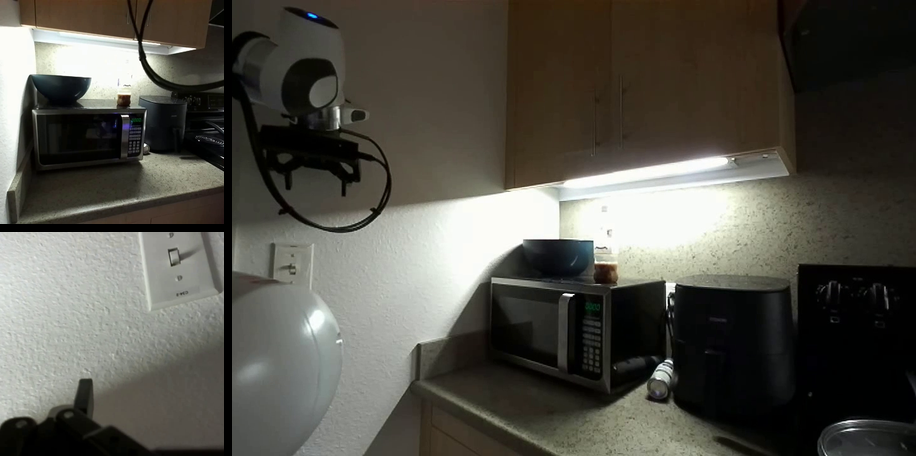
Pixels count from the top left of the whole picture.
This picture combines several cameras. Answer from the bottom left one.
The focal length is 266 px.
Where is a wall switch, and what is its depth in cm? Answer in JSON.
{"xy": [178, 270], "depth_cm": 28.6}
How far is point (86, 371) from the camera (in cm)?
28.4
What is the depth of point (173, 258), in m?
0.291
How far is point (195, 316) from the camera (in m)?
0.269
